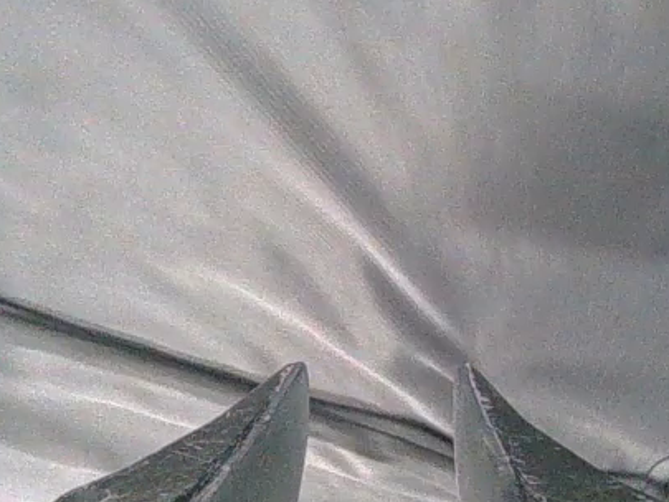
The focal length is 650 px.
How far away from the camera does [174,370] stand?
25.3 cm

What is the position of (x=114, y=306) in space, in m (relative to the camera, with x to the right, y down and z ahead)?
(-0.079, 0.020, 0.242)

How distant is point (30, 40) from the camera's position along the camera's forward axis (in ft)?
0.628

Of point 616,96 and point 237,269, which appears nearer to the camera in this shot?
point 616,96

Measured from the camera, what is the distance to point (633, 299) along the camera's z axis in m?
0.174

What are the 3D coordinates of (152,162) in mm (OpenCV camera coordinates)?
(-53, -26, 201)

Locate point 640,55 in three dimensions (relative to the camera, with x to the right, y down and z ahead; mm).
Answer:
(68, -44, 141)

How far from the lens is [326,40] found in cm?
16.3

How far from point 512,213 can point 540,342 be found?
45 mm

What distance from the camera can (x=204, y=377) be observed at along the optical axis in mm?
250

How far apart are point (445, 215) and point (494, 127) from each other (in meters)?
0.029

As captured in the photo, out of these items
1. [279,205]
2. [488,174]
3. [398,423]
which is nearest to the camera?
[488,174]

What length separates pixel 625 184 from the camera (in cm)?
15.7

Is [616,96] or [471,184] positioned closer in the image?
[616,96]

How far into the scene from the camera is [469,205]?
0.175 metres

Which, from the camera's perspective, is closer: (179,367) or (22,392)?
(179,367)

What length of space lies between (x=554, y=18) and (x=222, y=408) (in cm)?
18.5

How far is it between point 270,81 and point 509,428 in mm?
112

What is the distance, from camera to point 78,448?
308 mm

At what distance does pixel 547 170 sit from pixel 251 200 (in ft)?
0.281

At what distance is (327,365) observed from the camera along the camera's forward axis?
0.226 m

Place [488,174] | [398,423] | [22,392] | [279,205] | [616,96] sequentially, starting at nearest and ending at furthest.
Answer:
1. [616,96]
2. [488,174]
3. [279,205]
4. [398,423]
5. [22,392]

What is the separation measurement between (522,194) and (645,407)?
8.3 centimetres
